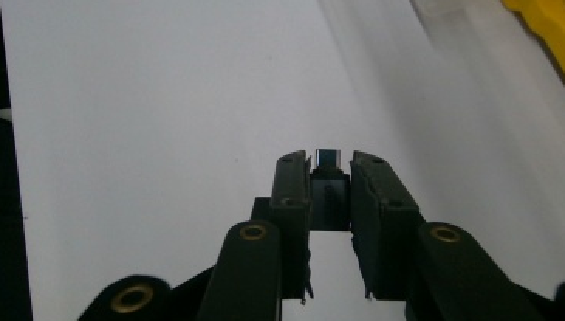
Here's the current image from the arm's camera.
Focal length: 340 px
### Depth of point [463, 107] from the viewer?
~212 millimetres

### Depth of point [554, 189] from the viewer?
~195 millimetres

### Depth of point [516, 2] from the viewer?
~217 millimetres

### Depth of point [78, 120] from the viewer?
~223 millimetres

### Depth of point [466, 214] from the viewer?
~194 millimetres

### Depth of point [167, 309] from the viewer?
~58 millimetres

